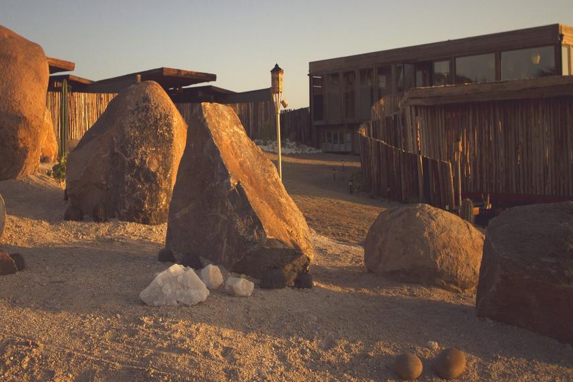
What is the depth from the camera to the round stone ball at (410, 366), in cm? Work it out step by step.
Edge pixels: (393, 366), (423, 366)
True size across the view ≈ 16.5 cm
Apparent size = 423 - 393 = 30 px
Focal length ≈ 580 px
Distance from the camera = focal length · true size / apparent size = 580 · 16.5 / 30 = 319.0 cm
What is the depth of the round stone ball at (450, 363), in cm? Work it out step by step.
Edge pixels: (433, 364), (466, 364)
True size across the view ≈ 18.6 cm
Apparent size = 466 - 433 = 33 px
Distance from the camera = focal length · true size / apparent size = 580 · 18.6 / 33 = 326.9 cm
